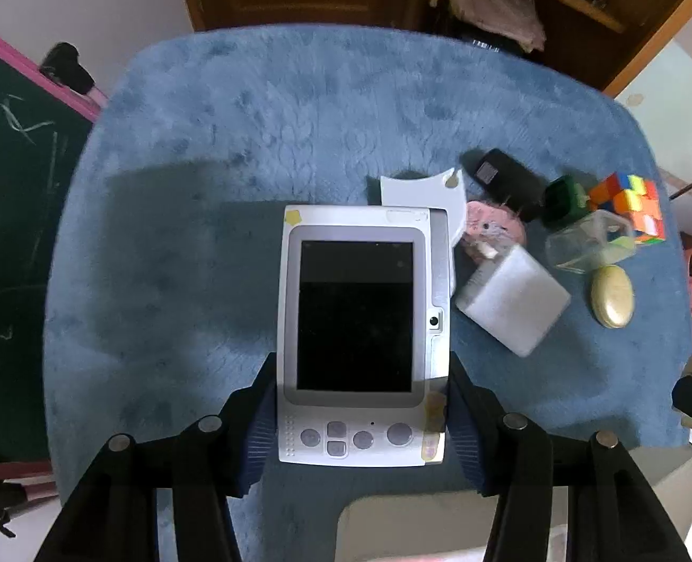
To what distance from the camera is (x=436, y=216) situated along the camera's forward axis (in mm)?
103

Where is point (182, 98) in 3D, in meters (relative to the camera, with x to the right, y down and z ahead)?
(-0.154, -0.167, 0.240)

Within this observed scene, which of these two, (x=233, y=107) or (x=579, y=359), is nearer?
(x=579, y=359)

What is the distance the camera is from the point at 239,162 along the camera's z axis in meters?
0.23

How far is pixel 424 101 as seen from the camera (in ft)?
0.82

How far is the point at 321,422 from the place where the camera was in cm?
9.9

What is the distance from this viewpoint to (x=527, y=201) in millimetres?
213

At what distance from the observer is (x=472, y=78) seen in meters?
0.26

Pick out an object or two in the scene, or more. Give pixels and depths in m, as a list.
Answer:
- blue-covered bench (231, 145): 0.230 m

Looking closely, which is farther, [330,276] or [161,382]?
[161,382]

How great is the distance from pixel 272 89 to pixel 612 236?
0.30 m

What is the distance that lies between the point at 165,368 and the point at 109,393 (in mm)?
59

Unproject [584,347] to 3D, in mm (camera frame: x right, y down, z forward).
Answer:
(194, 55, 210)

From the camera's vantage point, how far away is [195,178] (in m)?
0.22

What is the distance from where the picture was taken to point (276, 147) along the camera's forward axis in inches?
9.11

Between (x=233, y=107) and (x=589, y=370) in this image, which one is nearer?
(x=589, y=370)

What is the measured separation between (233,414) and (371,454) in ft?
0.16

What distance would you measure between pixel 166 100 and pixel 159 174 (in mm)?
88
